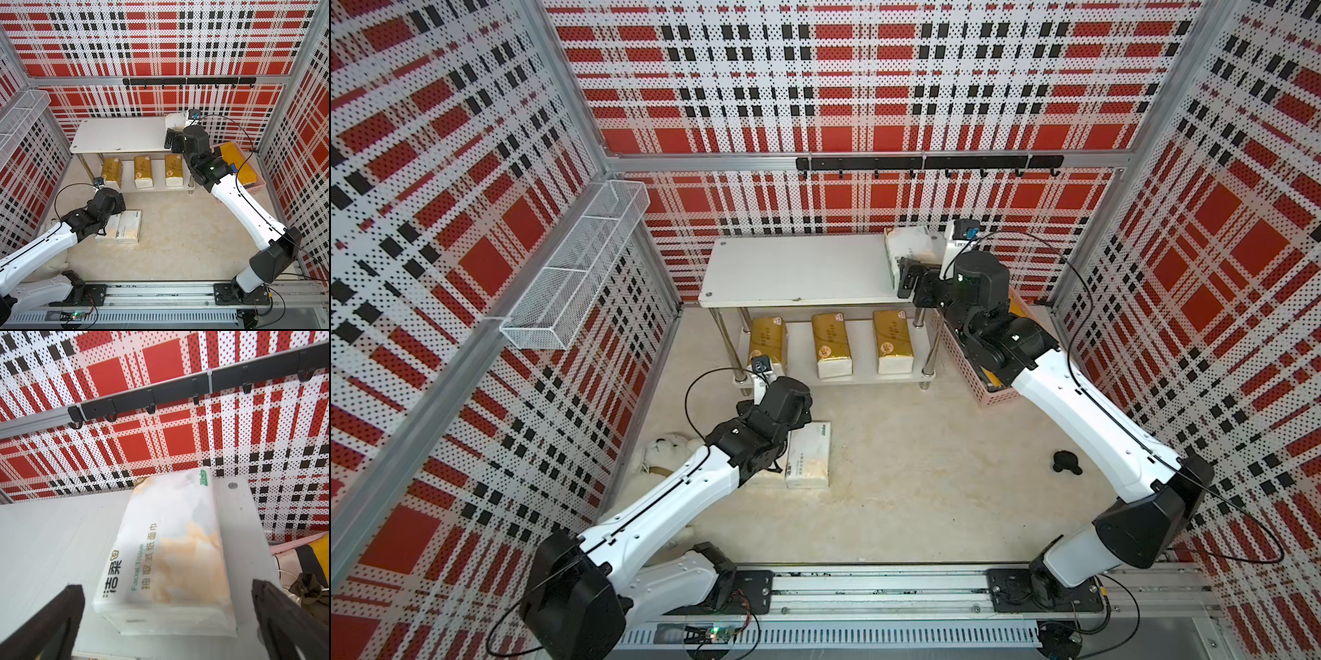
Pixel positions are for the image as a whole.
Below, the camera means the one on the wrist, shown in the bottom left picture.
pre-approach fingertip alignment for the dark pouch near (x=320, y=598): Right 27.3 cm, down 21.6 cm.
the dark pouch near (x=320, y=598) camera distance: 32.8 cm.
